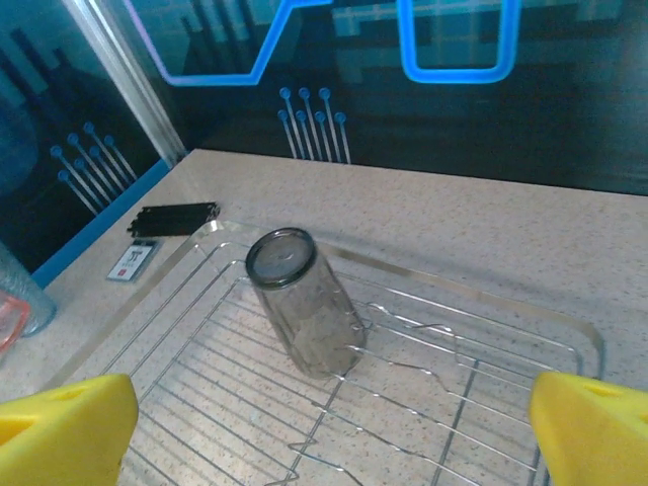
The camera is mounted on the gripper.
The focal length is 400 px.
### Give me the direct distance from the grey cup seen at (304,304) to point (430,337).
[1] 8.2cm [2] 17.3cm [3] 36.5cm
2

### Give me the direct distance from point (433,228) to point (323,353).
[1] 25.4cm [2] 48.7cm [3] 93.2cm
1

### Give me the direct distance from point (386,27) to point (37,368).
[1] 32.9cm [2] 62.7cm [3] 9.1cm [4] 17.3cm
2

